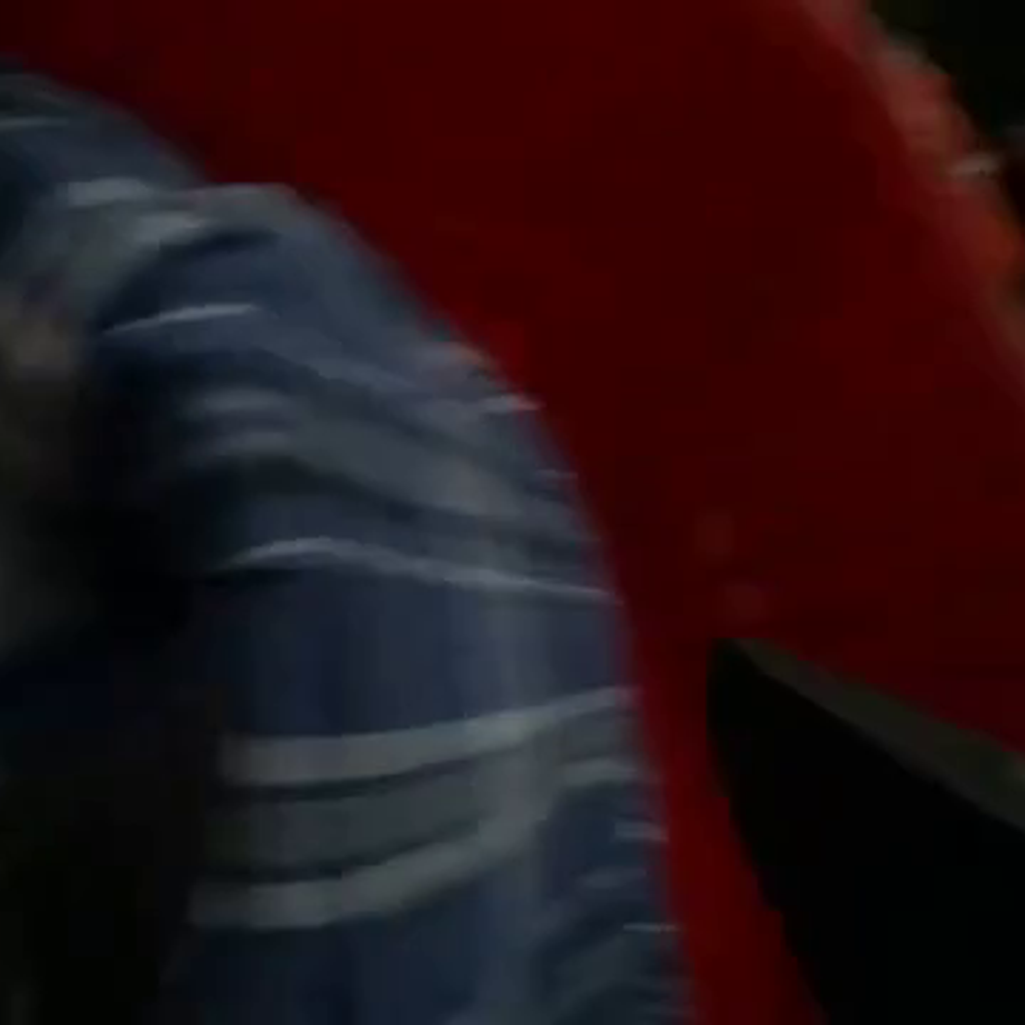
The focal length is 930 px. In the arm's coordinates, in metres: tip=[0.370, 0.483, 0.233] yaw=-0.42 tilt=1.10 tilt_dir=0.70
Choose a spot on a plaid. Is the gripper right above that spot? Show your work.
Plaid: pixel (138, 328)
Spot straight below the gripper: (355, 736)
Offset right in the picture ≈ -0.041 m
Offset up in the picture ≈ 0.050 m
Picture right, in the arm's axes = (cos(yaw), sin(yaw)) = (cos(-0.42), sin(-0.42)) = (0.913, -0.408)
Picture up, in the arm's axes = (-sin(yaw), cos(yaw)) = (0.408, 0.913)
Move = offset right * picture right + offset up * picture up = -0.041 * (0.913, -0.408) + 0.050 * (0.408, 0.913) = (-0.017, 0.062) m
Target = tip + move = (0.370, 0.483) + (-0.017, 0.062) = (0.353, 0.545) m
Length of the move = sqrt((-0.017)^2 + 0.062^2) = 0.064 m
Lined up (within 0.02 m)? 0.064 >= 0.02, so no
